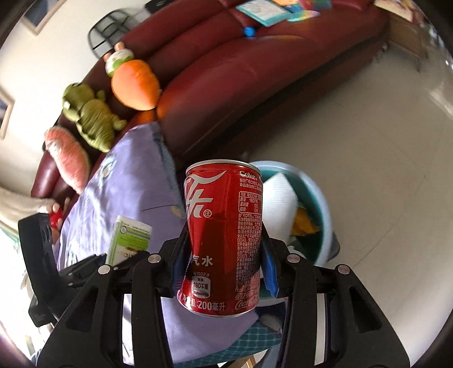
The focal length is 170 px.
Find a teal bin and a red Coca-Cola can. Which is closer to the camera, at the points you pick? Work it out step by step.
Teal bin: pixel (309, 193), depth ≈ 24.3 cm
Red Coca-Cola can: pixel (222, 190), depth ≈ 9.1 cm
Comparison: 9.1 < 24.3
Closer to the camera: red Coca-Cola can
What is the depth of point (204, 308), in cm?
7.7
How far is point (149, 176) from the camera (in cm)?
37.6
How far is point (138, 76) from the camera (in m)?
0.69
